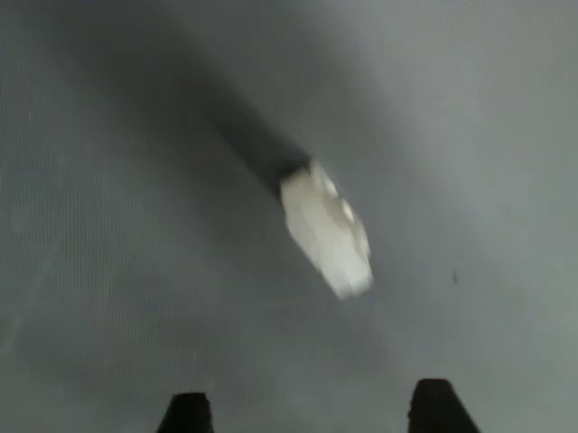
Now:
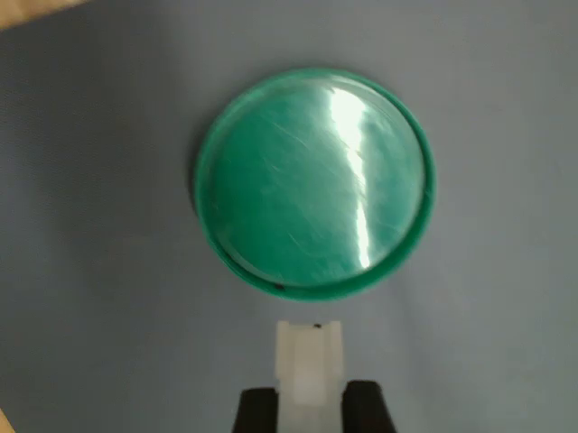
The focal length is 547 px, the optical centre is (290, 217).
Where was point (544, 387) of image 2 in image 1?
[49, 216]
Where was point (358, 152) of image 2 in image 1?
out of view
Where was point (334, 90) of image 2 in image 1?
out of view
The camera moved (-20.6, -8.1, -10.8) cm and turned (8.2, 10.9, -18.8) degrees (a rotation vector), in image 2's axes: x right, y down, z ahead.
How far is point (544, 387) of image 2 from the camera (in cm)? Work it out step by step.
In image 1: (49, 216)
Lens distortion: small
With the camera's turn undone = (49, 216) rotated by (-8.2, -10.9, 18.8) degrees = (-85, 193)
Disparity in x = -85 - 544 = -629 px
Pixels from centre = -85 - 290 = -375 px
Depth = (focal length × move right - pixels from centre × move ahead) / disparity = (547 × (-20.6) - (-375) × (-10.8)) / (-629) = (-11268.2 - 4050) / (-629) = -15318.2 / (-629) = 24.4 cm
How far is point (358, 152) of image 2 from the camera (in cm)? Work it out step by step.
In image 1: out of view, so can't triangulate
Depth ≈ 19.7 cm
